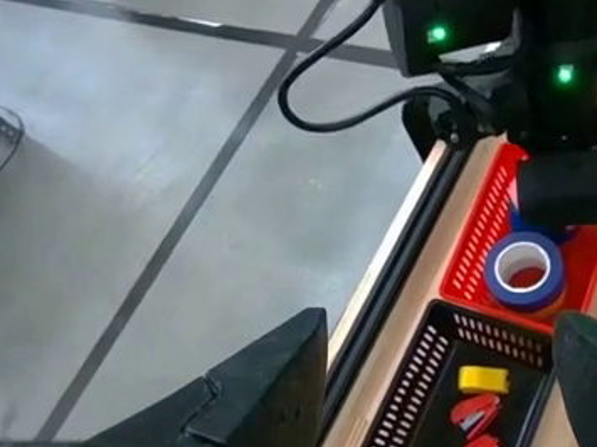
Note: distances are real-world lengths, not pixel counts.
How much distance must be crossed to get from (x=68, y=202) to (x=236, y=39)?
971mm

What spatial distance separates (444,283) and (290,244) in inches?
51.44

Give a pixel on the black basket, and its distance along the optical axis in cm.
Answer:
(451, 422), 42.2 cm

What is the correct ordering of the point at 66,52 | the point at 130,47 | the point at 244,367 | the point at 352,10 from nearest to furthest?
the point at 244,367 < the point at 352,10 < the point at 130,47 < the point at 66,52

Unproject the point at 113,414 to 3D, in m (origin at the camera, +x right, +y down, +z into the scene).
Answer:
(-0.560, 0.591, 1.765)

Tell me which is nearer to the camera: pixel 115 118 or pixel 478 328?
pixel 478 328

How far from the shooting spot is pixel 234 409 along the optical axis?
0.07 metres

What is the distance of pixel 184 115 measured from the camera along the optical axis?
2.33 meters

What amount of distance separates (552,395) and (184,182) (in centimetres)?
186.2

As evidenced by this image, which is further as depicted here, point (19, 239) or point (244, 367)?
point (19, 239)

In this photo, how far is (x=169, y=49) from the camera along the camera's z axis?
2.62 meters

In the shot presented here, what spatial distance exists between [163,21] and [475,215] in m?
2.61

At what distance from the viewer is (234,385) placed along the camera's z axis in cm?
7.5

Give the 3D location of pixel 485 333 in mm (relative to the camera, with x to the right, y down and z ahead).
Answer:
(150, 89, 417)

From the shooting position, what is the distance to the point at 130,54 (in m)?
2.75

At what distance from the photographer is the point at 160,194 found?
85.28 inches

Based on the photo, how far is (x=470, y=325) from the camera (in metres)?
0.42

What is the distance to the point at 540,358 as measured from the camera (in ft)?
1.29
